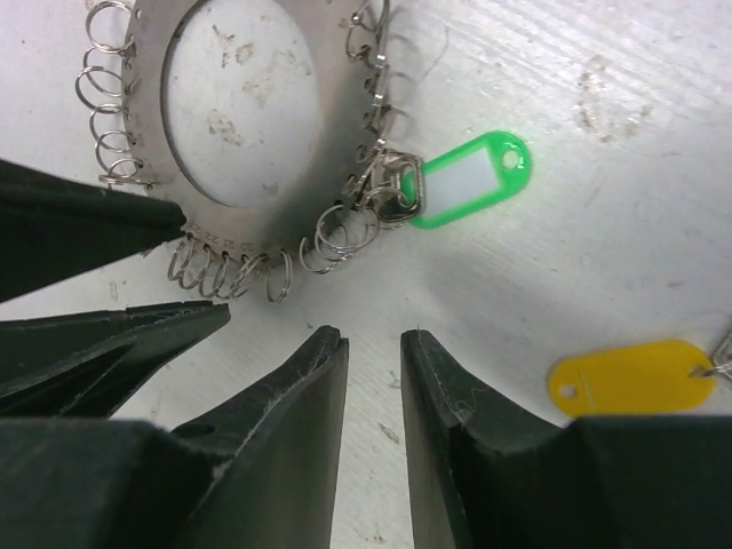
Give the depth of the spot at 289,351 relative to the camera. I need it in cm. Around 22.4 centimeters
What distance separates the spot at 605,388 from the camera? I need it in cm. Around 15.9 centimeters
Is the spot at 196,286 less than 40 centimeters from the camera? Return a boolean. True
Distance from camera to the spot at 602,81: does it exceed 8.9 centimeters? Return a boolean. True
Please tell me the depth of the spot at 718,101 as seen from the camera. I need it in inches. Around 5.1 inches
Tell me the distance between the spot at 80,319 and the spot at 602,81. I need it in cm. Around 16.1 centimeters
